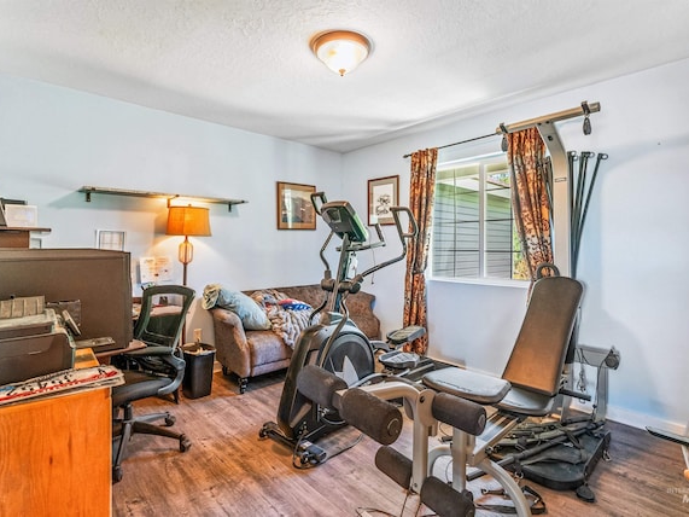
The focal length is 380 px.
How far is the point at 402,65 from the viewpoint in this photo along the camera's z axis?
2.69 meters

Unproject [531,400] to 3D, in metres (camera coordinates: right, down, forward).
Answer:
(1.03, 0.78, 2.11)

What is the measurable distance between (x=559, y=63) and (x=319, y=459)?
3.11 metres

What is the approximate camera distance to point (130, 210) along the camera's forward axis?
3496 mm

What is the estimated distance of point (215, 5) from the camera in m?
2.02

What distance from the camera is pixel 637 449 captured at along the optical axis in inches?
98.4

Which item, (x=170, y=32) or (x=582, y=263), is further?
(x=582, y=263)

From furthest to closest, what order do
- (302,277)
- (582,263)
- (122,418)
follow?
(302,277), (582,263), (122,418)

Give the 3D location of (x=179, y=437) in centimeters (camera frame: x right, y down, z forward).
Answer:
(-105, 114, 238)

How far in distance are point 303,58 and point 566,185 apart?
207 cm

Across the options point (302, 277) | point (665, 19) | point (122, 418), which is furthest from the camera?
point (302, 277)

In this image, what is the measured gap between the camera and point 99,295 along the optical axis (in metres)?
1.82

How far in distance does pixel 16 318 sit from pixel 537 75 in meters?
3.45

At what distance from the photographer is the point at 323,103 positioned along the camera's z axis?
340cm

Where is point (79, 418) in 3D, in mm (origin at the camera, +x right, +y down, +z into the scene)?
(-816, 491, 1149)

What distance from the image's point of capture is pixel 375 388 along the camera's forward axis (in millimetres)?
1452

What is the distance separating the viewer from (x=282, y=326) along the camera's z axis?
364 centimetres

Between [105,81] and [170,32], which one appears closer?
[170,32]

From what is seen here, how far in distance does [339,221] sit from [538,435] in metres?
1.91

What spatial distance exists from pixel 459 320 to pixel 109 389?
3345mm

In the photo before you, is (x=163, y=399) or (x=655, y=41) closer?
(x=655, y=41)

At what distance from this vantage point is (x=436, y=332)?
411cm

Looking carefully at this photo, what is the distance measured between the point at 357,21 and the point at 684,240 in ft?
8.66
